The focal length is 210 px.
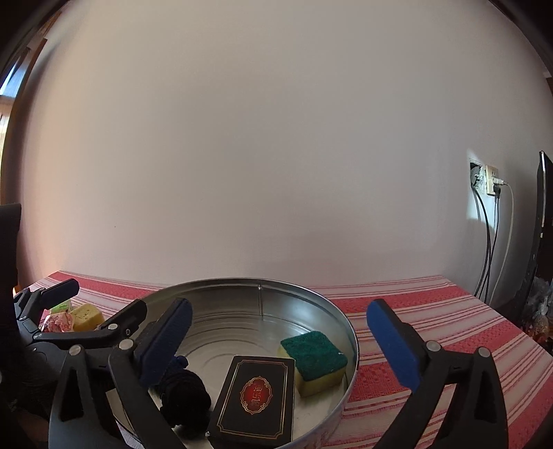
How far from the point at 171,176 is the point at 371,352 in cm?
39.9

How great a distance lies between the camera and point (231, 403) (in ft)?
0.324

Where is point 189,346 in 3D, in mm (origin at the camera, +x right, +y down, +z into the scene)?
(-104, 128, 219)

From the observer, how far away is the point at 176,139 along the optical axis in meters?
0.317

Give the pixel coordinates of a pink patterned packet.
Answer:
(57, 323)

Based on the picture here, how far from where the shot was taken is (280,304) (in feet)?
0.810

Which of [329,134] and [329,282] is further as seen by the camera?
[329,282]

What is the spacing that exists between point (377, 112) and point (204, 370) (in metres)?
0.468

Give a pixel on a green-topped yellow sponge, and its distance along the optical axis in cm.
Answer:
(315, 356), 17.0 cm

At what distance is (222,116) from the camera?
1.020ft

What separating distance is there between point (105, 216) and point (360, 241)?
0.508 metres

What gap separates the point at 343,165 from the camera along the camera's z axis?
330 mm

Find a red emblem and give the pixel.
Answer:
(256, 397)

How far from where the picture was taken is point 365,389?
0.154 metres

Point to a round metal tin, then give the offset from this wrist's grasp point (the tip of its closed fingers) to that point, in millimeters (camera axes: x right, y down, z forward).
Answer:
(259, 282), offset (-21, 17, 129)

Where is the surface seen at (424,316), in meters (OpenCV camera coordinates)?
(0.224, 0.118, 0.252)

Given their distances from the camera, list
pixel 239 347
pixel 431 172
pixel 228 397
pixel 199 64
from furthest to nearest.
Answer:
pixel 431 172, pixel 199 64, pixel 239 347, pixel 228 397

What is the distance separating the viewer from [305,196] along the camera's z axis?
0.340m

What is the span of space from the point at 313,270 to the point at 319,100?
0.981 ft

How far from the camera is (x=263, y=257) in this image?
1.179 feet

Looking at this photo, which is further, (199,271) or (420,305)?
(199,271)

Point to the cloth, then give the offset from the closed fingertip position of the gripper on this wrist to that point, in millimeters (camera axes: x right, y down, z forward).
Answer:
(432, 311), offset (249, 80, 133)
